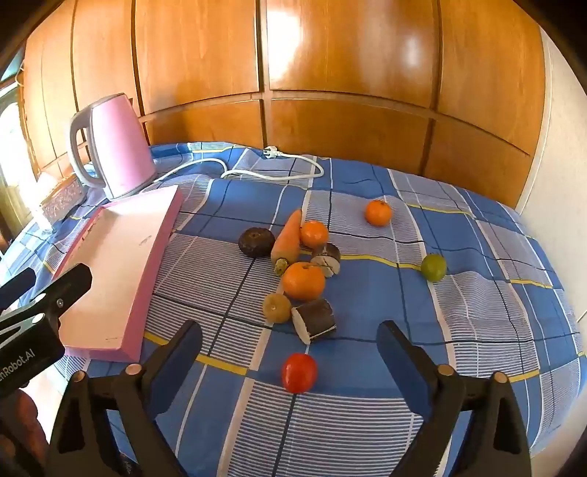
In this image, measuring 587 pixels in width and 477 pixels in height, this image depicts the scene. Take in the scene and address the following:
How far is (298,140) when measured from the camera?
484 millimetres

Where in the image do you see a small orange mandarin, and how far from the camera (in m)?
(314, 234), 0.262 m

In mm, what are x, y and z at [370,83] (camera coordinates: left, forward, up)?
(-176, 354, 368)

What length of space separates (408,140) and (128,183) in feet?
2.101

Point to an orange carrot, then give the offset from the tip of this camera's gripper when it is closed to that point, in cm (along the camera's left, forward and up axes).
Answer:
(288, 239), offset (0.1, 12.4, 5.5)

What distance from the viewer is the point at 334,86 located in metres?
0.378

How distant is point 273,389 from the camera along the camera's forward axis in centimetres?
15.3

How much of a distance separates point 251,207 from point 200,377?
0.252 metres

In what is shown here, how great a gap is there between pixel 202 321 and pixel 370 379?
158mm

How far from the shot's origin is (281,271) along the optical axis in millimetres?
229

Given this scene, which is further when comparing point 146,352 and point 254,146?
point 254,146

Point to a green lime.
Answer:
[433,267]

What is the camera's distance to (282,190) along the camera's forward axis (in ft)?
1.183

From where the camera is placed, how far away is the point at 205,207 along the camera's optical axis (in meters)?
0.348

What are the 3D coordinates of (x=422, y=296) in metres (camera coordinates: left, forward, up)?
(-0.148, 0.215, -0.045)

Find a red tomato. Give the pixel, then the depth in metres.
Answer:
(299,372), 0.145 metres

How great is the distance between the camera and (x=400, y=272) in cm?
24.2

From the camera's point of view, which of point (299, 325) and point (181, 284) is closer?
point (299, 325)

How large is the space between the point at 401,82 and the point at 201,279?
0.534 m

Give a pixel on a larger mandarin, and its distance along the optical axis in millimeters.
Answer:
[303, 281], 204 millimeters

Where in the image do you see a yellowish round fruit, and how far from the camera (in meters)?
[277,308], 0.189 meters

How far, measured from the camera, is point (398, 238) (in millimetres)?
287

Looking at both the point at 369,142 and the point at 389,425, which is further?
the point at 369,142
